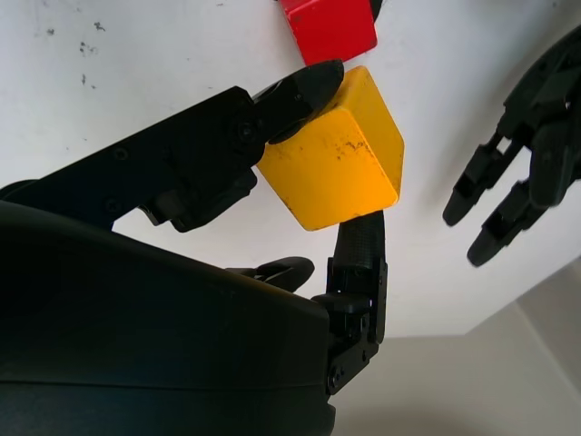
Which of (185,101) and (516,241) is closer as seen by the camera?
(185,101)

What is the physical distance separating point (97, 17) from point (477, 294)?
74.4cm

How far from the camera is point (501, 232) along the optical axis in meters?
0.314

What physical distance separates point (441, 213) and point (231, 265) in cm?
28.8

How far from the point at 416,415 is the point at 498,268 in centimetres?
39.4

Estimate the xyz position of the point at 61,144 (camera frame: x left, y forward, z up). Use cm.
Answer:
(19.7, 29.5, 6.2)

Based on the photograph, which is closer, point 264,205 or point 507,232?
point 507,232

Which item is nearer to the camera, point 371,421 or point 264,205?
point 264,205

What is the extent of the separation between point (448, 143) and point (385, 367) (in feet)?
1.884

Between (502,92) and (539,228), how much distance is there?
311mm

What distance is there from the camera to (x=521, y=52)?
309mm

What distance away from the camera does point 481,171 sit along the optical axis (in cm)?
33.6

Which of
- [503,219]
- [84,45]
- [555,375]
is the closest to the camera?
[84,45]

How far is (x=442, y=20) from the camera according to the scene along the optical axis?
27.6 cm

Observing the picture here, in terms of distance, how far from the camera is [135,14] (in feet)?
0.766

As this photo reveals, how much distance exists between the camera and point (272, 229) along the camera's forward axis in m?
0.433

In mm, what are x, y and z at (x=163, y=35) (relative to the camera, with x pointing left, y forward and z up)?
(94, 247, 128)

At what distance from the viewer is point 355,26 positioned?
22.0 centimetres

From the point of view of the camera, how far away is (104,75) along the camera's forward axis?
0.259 meters

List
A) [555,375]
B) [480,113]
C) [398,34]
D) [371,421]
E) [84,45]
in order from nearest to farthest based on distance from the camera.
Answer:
[84,45], [398,34], [480,113], [371,421], [555,375]

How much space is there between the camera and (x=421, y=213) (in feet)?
1.525

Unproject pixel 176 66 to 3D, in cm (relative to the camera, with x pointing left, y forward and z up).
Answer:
(9.1, 26.5, 11.4)

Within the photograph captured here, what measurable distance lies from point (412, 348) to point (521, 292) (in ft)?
0.863
